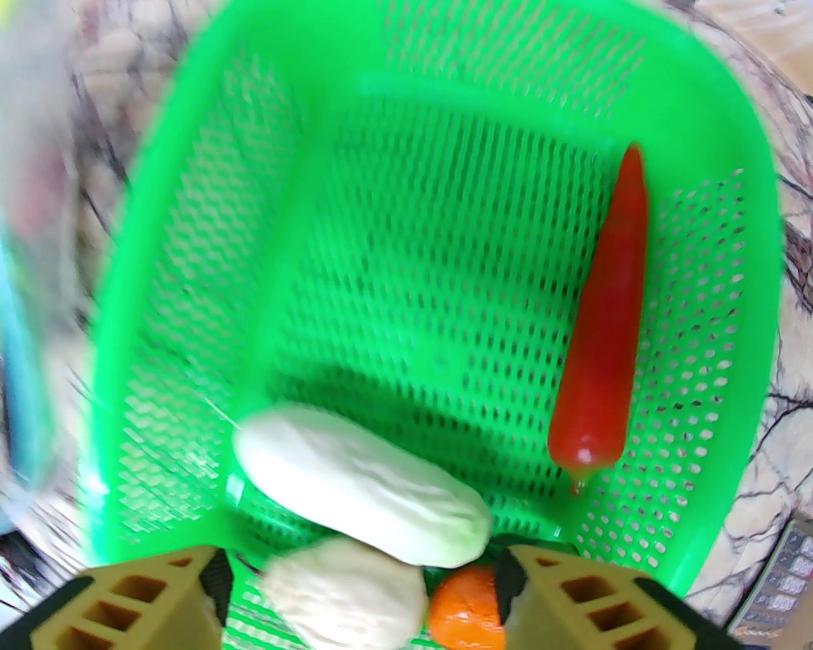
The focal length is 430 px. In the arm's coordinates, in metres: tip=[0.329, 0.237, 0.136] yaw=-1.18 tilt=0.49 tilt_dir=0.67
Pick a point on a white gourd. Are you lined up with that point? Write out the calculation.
White gourd: pixel (328, 470)
Going straight down, the gripper lands at: (409, 419)
Error right in the image: about -0.032 m
Error up in the image: about -0.014 m
Image right, in the arm's axes = (cos(yaw), sin(yaw)) = (cos(-1.18), sin(-1.18)) = (0.381, -0.925)
Image up, in the arm's axes = (-sin(yaw), cos(yaw)) = (0.925, 0.381)
Move = error right * image right + error up * image up = -0.032 * (0.381, -0.925) + (-0.014) * (0.925, 0.381) = (-0.025, 0.024) m
Goal = tip + move = (0.329, 0.237) + (-0.025, 0.024) = (0.304, 0.261) m
Length of the move = sqrt((-0.025)^2 + 0.024^2) = 0.035 m
Lined up (within 0.02 m)? 0.035 >= 0.02, so no
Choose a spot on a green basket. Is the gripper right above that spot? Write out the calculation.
Green basket: pixel (371, 195)
Going straight down, the gripper lands at: (409, 419)
Error right in the image: about -0.019 m
Error up in the image: about 0.120 m
Image right, in the arm's axes = (cos(yaw), sin(yaw)) = (cos(-1.18), sin(-1.18)) = (0.381, -0.925)
Image up, in the arm's axes = (-sin(yaw), cos(yaw)) = (0.925, 0.381)
Move = error right * image right + error up * image up = -0.019 * (0.381, -0.925) + 0.120 * (0.925, 0.381) = (0.104, 0.063) m
Goal = tip + move = (0.329, 0.237) + (0.104, 0.063) = (0.433, 0.300) m
Length of the move = sqrt(0.104^2 + 0.063^2) = 0.122 m
Lined up (within 0.02 m)? 0.122 >= 0.02, so no
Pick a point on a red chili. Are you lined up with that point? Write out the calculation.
Red chili: pixel (591, 411)
Going straight down, the gripper lands at: (409, 419)
Error right in the image: about 0.088 m
Error up in the image: about 0.008 m
Image right, in the arm's axes = (cos(yaw), sin(yaw)) = (cos(-1.18), sin(-1.18)) = (0.381, -0.925)
Image up, in the arm's axes = (-sin(yaw), cos(yaw)) = (0.925, 0.381)
Move = error right * image right + error up * image up = 0.088 * (0.381, -0.925) + 0.008 * (0.925, 0.381) = (0.041, -0.078) m
Goal = tip + move = (0.329, 0.237) + (0.041, -0.078) = (0.370, 0.159) m
Length of the move = sqrt(0.041^2 + (-0.078)^2) = 0.088 m
Lined up (within 0.02 m)? 0.088 >= 0.02, so no
